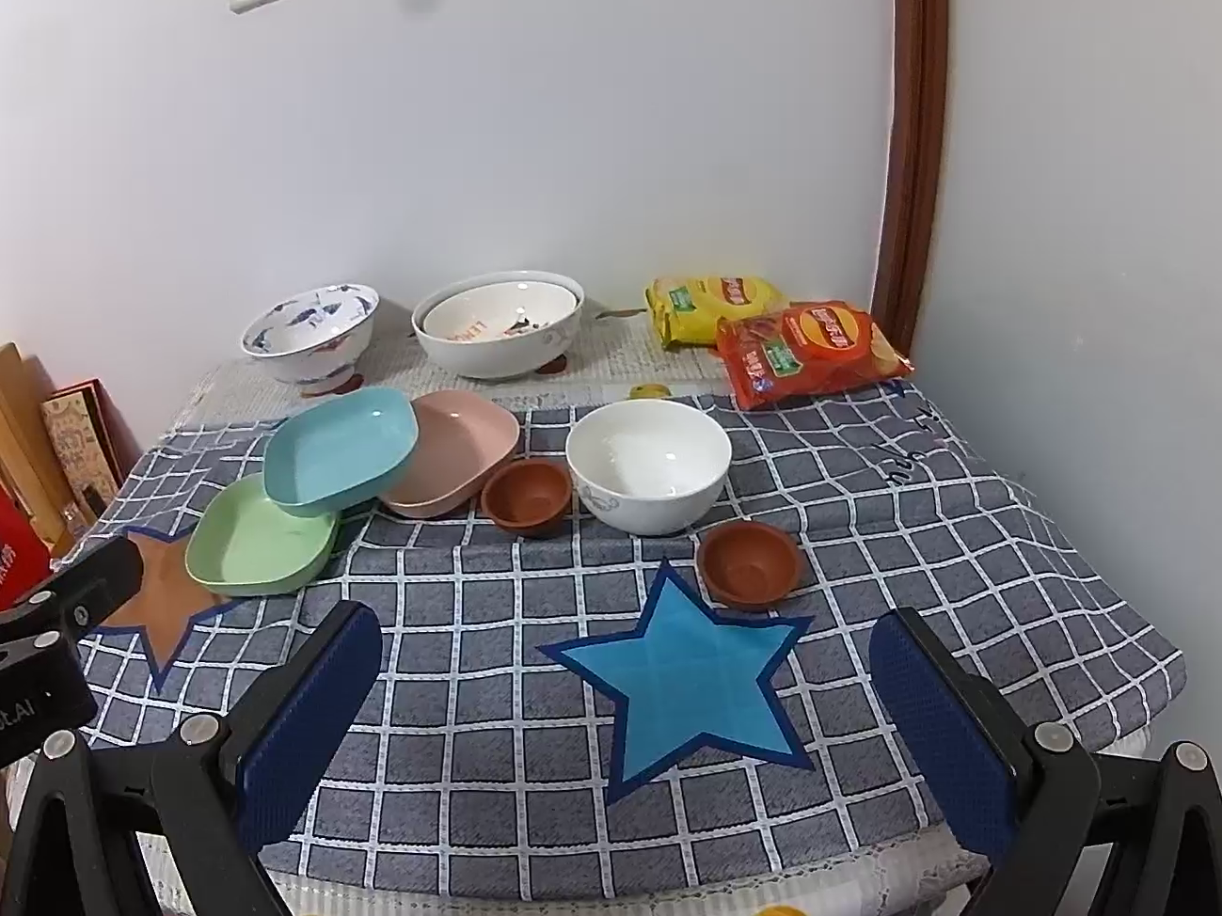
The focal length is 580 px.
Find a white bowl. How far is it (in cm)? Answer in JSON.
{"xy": [647, 462], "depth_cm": 47.3}
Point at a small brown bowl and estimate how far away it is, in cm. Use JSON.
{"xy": [746, 560], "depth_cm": 39.7}
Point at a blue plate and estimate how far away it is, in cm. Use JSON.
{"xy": [339, 453], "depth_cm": 47.4}
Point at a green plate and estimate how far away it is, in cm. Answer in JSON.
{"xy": [249, 547], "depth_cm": 42.2}
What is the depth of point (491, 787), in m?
0.28
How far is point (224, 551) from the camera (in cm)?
41.5
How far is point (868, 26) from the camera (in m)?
0.56
